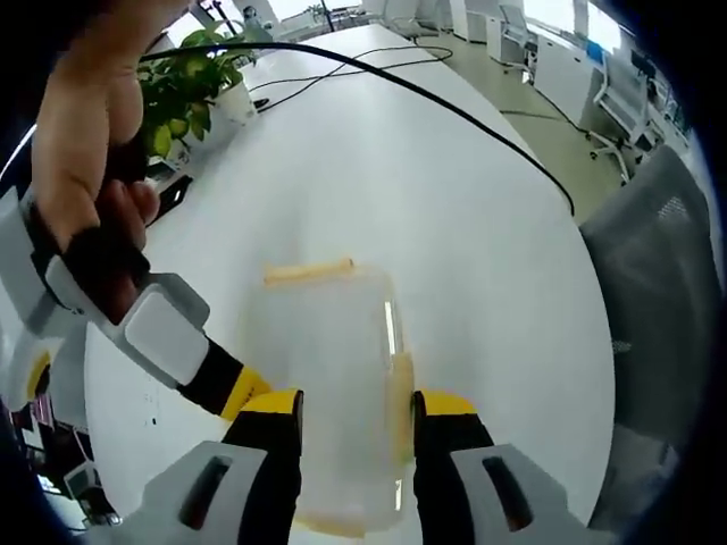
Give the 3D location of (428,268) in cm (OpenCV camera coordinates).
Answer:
(6.2, -1.1, 21.0)

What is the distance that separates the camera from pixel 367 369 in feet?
0.624

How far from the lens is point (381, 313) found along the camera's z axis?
8.06 inches

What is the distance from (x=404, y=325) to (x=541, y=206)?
20.6cm

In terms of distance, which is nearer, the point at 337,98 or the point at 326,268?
the point at 326,268

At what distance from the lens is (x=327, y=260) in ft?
0.775

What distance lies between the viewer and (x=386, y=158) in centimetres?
27.2

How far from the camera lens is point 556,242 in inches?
7.31

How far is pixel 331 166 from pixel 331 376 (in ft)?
0.824

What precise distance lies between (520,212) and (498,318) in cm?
12.1

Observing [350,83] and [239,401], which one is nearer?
[239,401]

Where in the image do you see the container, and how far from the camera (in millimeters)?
[335, 386], 190 millimeters

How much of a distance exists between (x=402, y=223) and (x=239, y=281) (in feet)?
0.632

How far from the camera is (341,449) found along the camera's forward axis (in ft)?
0.552

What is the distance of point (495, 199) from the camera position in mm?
219

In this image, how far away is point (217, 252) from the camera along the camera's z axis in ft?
0.927

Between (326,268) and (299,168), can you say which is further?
(299,168)

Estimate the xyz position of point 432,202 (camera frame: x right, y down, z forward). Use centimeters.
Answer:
(7.6, -8.2, 23.4)
